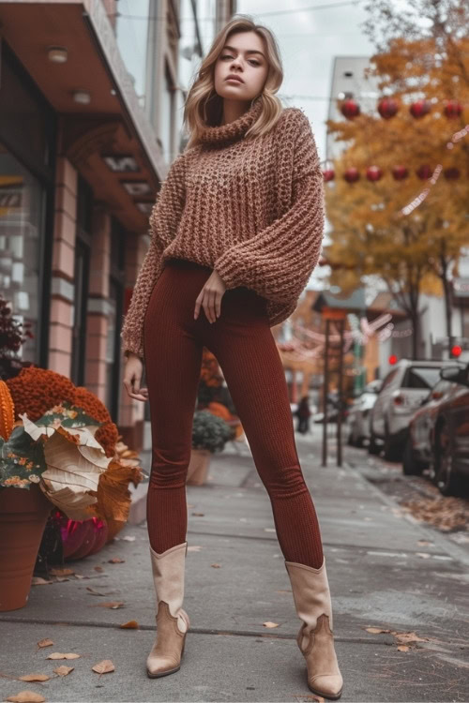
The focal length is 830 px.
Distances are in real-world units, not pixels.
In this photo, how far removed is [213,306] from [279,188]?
441 mm

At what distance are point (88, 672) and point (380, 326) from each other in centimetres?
4698

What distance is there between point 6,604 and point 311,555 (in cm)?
133

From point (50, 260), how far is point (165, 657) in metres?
6.38

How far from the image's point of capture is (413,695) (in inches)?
95.0

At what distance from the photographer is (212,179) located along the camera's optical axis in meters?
2.62

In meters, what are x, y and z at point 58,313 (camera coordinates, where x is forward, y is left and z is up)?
(8.47, 1.79, 0.39)

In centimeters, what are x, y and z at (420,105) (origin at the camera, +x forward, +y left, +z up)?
(1268, -283, 374)

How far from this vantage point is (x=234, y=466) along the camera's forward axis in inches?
429

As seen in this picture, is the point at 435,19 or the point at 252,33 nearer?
the point at 252,33

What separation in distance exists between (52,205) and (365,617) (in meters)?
6.13

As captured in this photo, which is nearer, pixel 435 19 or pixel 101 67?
pixel 101 67

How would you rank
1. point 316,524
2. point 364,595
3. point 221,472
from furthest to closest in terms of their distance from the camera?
point 221,472 → point 364,595 → point 316,524

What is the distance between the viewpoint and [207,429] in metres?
8.12

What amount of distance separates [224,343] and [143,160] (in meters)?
7.20

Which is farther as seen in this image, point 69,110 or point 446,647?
point 69,110

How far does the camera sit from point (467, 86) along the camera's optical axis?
12875 millimetres

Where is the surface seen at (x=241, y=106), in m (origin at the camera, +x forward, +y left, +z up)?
(2.81, -0.02, 0.83)

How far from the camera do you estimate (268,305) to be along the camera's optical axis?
266 cm

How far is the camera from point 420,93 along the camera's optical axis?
14.2 metres

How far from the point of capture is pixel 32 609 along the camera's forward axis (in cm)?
322

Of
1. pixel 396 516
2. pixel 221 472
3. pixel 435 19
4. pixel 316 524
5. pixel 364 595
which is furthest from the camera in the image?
pixel 435 19

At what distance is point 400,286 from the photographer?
28.1 meters
